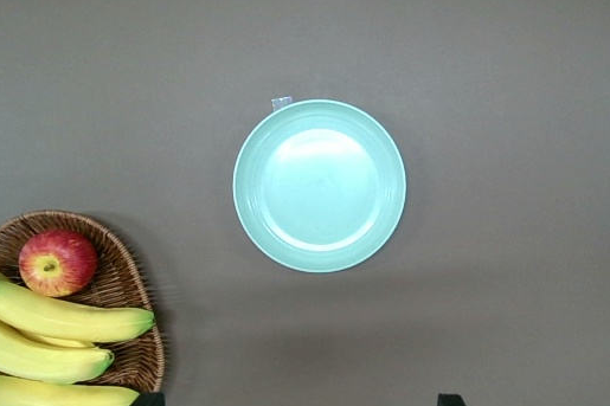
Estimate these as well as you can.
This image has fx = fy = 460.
Operator: Compared with the plate at <319, 174>, is the red apple the object that calls for a narrower grip from the robot hand?
Robot: yes
Operator: Which word should go in the gap of 'in real life, the plate at <319, 174> is ___ than the red apple', bigger or smaller?
Robot: bigger
Operator: Suppose a robot must pull the red apple, not push it, so it lines up with the image centre. Which side of the red apple should the gripper hold, right or left?
Robot: right
